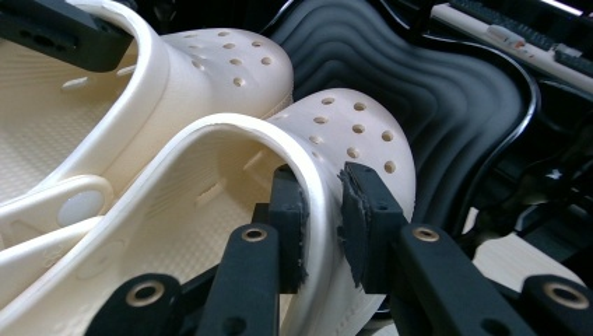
Nearer to camera: the spot at <400, 279>, or the spot at <532, 270>?
Options: the spot at <532, 270> | the spot at <400, 279>
-> the spot at <400, 279>
What's the camera's distance to the spot at <353, 248>?
Options: 0.139 m | 0.051 m | 0.084 m
-> 0.084 m
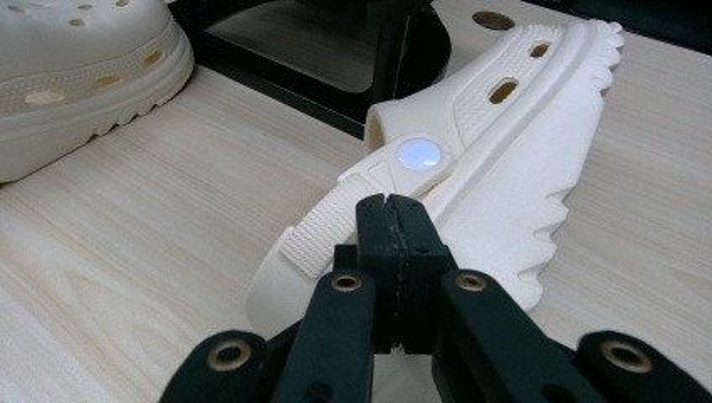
Nearer to camera: the spot at <387, 73>, or the spot at <543, 212>?
Options: the spot at <543, 212> | the spot at <387, 73>
-> the spot at <543, 212>
What's the camera's distance to the spot at <31, 140>?
Options: 0.116 m | 0.218 m | 0.033 m | 0.062 m
-> 0.218 m
